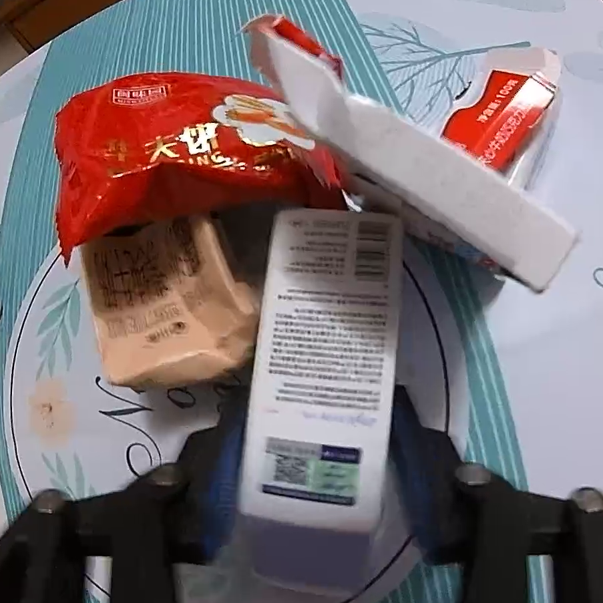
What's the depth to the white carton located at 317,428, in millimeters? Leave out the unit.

95

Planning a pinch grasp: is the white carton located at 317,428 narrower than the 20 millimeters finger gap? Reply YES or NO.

NO.

